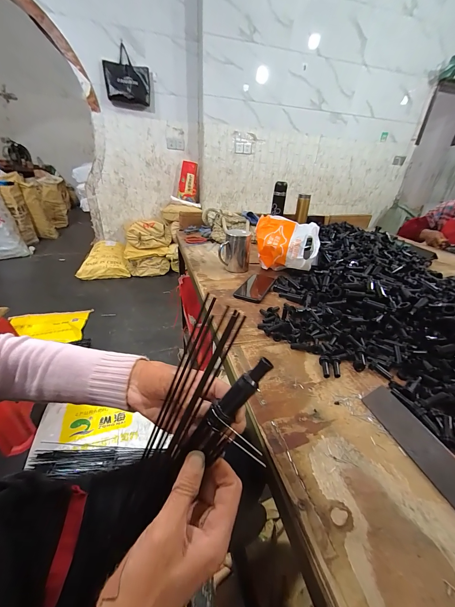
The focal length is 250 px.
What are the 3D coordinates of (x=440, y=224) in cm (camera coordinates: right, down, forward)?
(113.7, -42.1, 129.9)

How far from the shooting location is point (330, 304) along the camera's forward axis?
0.579 m

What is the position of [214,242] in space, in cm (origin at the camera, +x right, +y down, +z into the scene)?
(-5.4, -25.2, 102.2)

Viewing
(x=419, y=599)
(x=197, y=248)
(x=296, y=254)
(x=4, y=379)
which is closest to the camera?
(x=419, y=599)

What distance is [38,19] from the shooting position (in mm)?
1707

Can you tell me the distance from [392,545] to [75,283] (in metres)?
2.434

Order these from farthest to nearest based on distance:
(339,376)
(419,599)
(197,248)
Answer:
(197,248), (339,376), (419,599)

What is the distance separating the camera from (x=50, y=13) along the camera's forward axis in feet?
5.530

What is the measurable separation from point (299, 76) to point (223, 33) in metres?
0.683

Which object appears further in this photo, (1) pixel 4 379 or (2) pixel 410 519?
(1) pixel 4 379

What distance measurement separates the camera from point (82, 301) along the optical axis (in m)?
1.996

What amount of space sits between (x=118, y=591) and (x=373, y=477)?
264 mm

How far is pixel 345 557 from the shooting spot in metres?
0.218

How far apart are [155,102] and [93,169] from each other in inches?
30.25

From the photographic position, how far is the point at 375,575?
0.210 meters

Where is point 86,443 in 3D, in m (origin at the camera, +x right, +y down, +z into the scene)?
(-0.567, 0.562, 0.994)

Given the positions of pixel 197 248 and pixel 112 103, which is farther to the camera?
pixel 112 103

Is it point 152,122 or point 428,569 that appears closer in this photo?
point 428,569

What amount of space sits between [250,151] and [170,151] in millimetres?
741

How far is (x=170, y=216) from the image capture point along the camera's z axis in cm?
215.6

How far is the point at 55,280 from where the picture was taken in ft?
7.171

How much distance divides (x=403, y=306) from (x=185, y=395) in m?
0.509

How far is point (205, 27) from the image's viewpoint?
1.842 meters
